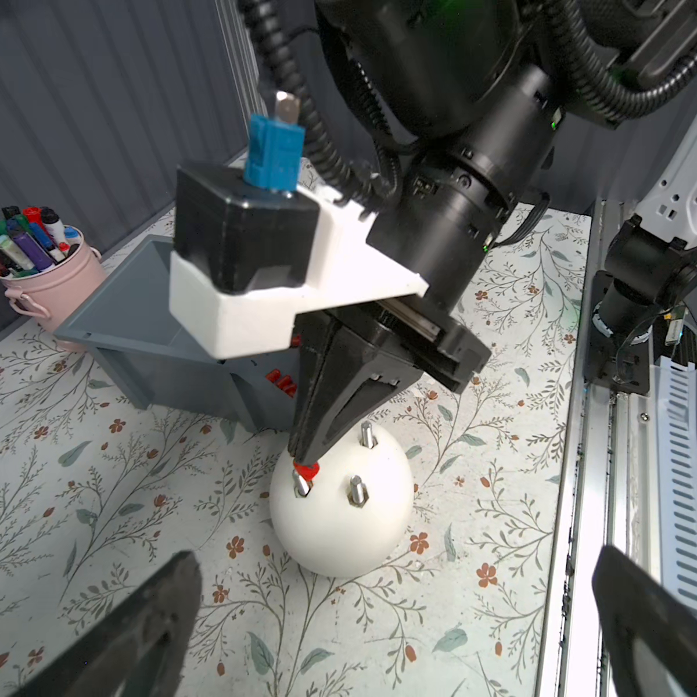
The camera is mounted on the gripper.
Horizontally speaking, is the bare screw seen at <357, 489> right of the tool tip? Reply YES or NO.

NO

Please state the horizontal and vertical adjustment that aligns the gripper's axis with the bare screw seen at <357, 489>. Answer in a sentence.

The gripper should go 0.023 m to the left and 0.115 m down.

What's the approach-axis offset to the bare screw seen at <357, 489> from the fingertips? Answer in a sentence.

The gripper's remaining advance to be level with the bare screw seen at <357, 489> is 0.136 m.

